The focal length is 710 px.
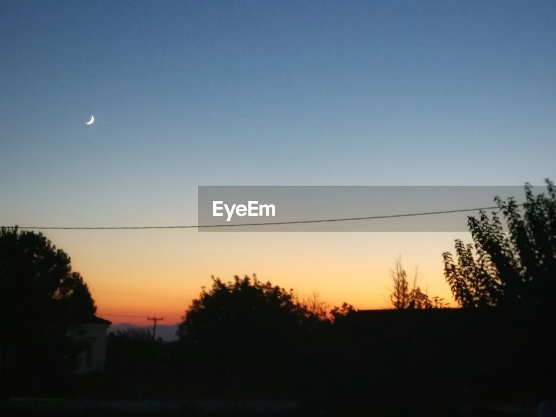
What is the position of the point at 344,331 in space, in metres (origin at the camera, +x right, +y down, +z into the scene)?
(2.12, 3.91, 22.54)

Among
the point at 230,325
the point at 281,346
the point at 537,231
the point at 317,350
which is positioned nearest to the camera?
the point at 537,231

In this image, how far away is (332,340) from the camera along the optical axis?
22.1m

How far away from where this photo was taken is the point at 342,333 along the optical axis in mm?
22603

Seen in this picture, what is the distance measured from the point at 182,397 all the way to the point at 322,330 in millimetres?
10341

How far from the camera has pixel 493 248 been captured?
16.7 m

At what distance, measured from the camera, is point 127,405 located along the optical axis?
85.7 feet

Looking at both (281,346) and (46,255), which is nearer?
(281,346)

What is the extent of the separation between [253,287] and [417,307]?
16.7 m

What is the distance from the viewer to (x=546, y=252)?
1507cm

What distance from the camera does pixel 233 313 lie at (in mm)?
36823

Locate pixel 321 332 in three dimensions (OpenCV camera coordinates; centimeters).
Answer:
(149, 421, 2411)

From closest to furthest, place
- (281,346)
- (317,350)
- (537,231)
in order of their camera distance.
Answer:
(537,231), (317,350), (281,346)

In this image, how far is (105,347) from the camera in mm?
48148

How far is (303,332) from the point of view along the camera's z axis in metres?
30.5

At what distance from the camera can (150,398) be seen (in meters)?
31.4

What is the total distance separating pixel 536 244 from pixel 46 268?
27.1 metres

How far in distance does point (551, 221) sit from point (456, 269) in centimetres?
301

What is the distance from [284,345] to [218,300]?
9424mm

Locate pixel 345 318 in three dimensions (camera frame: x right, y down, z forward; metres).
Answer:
(2.24, 3.64, 23.52)

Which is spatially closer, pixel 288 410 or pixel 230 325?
pixel 288 410

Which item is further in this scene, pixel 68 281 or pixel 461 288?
pixel 68 281

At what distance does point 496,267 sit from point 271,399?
48.3 ft
